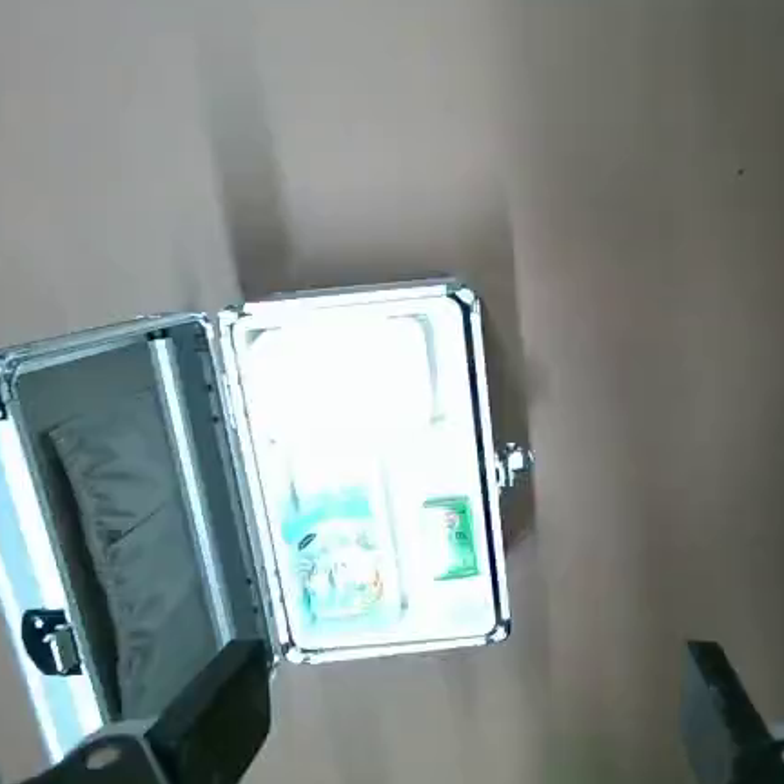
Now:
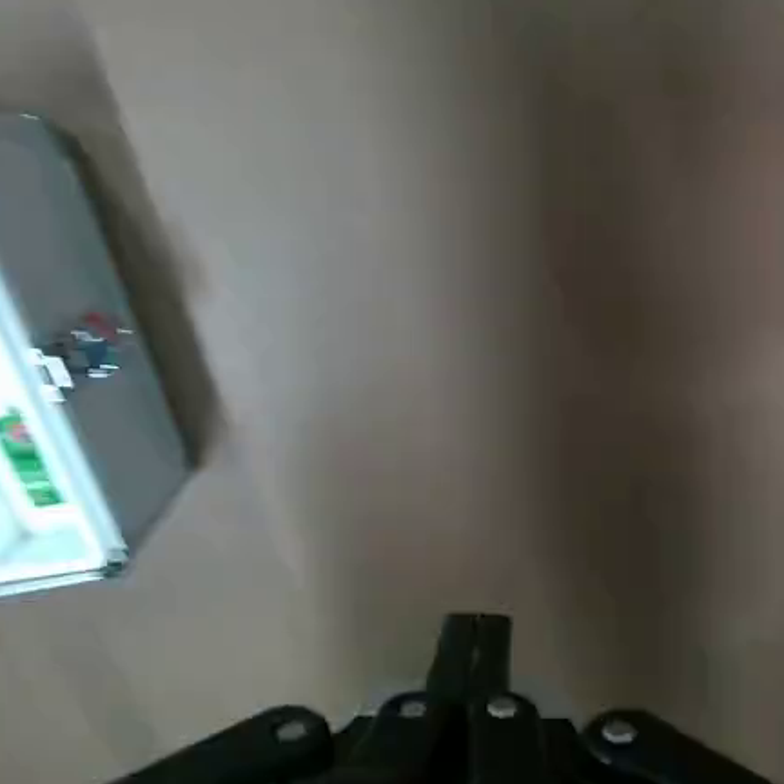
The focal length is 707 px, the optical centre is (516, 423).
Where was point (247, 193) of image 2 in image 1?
[598, 341]
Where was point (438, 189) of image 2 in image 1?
[741, 349]
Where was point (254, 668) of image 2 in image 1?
[500, 744]
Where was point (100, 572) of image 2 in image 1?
[487, 637]
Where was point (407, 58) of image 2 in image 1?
[737, 255]
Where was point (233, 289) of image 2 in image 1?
[568, 412]
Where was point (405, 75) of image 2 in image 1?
[733, 266]
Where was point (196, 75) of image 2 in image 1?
[582, 253]
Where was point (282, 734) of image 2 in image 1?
on the gripper
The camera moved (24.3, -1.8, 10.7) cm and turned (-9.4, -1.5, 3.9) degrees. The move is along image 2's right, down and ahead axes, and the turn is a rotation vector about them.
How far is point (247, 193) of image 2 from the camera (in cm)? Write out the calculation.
Match in image 1: (598, 341)
Lens distortion: small
Corrected for the turn = (598, 341) rotated by (9.4, 1.5, -3.9) degrees = (610, 213)
Shift in x = 610 - 247 = 363 px
Pixels from centre = 610 - 516 = 94 px
Depth = (focal length * move right - pixels from centre * move ahead) / shift = (707 * 24.3 - 94 * 10.7) / 363 = (17180.1 - 1005.8) / 363 = 16174.3 / 363 = 44.6 cm
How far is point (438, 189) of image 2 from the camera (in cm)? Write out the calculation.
Match in image 1: (741, 349)
Lens distortion: small
Corrected for the turn = (741, 349) rotated by (9.4, 1.5, -3.9) degrees = (760, 211)
Shift in x = 760 - 438 = 322 px
Pixels from centre = 760 - 516 = 244 px
Depth = (focal length * move right - pixels from centre * move ahead) / shift = (707 * 24.3 - 244 * 10.7) / 322 = (17180.1 - 2610.8) / 322 = 14569.3 / 322 = 45.2 cm
